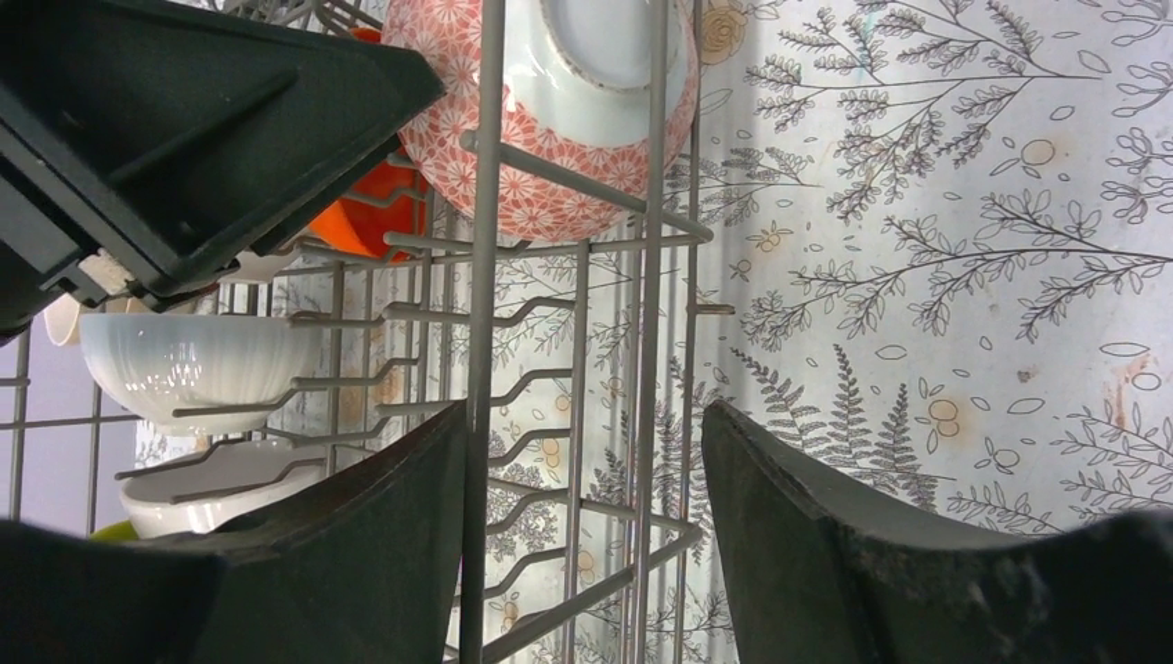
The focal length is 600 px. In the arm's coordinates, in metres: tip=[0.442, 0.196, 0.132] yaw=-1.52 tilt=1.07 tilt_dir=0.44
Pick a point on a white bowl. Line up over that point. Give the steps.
White bowl: pixel (169, 363)
Where the gripper would land: (762, 398)
Gap right in the picture ≈ -0.241 m
Gap up in the picture ≈ 0.017 m
Picture right, in the arm's axes = (cos(yaw), sin(yaw)) = (cos(-1.52), sin(-1.52)) = (0.051, -0.999)
Picture up, in the arm's axes = (-sin(yaw), cos(yaw)) = (0.999, 0.051)
Move = gap right * picture right + gap up * picture up = -0.241 * (0.051, -0.999) + 0.017 * (0.999, 0.051) = (0.005, 0.242) m
New position = tip + move = (0.442, 0.196) + (0.005, 0.242) = (0.447, 0.438) m
Length of the move = sqrt(0.005^2 + 0.242^2) = 0.242 m
Already lined up (within 0.02 m)? 0.242 >= 0.02, so no
